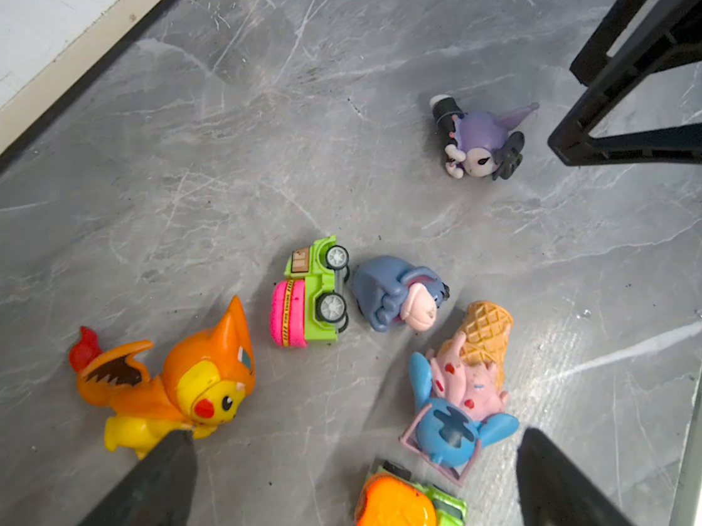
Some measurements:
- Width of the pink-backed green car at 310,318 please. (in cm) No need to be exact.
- about 3 cm
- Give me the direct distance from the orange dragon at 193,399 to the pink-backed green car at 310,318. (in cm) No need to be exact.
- about 6 cm
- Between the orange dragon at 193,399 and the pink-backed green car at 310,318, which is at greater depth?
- the pink-backed green car
